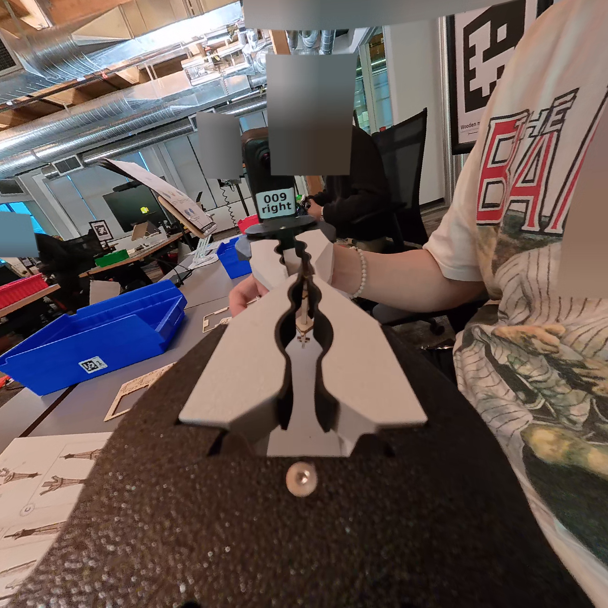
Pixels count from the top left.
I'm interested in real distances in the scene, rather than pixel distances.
### Could you work out the distance between pixel x=520, y=429 and pixel x=167, y=8?
approx 160 inches

### Could you work out the distance between pixel x=136, y=399 and pixel x=273, y=393?
approx 18 inches

### Could you work out the distance between pixel x=234, y=296 and pixel x=33, y=478?
approx 11 inches

### How far back from the lens is pixel x=234, y=296?
Pixel x=234, y=296 sits about 10 inches away.

